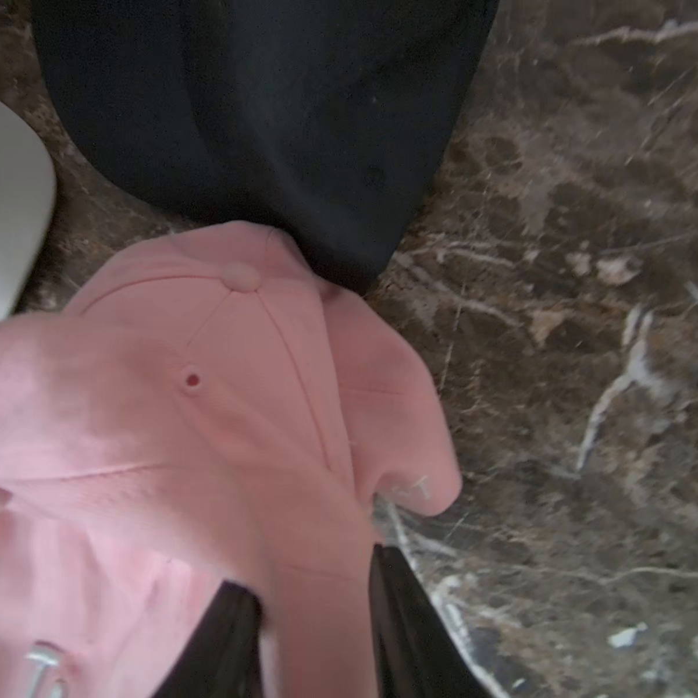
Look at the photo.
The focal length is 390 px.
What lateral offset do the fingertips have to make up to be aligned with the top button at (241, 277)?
To line the gripper up with the top button at (241, 277), it needs to move 3.0 centimetres left.
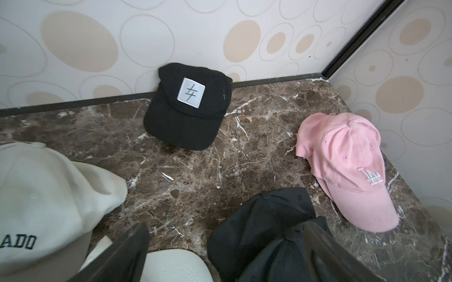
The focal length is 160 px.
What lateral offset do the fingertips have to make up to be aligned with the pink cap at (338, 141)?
To line the gripper up with the pink cap at (338, 141), it needs to move 25.9 centimetres right.
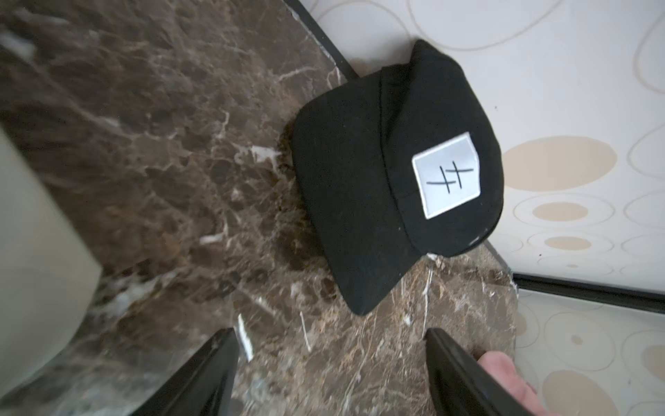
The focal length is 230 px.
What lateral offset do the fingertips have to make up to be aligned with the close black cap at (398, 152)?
To line the gripper up with the close black cap at (398, 152), it needs to move 5.1 centimetres right.
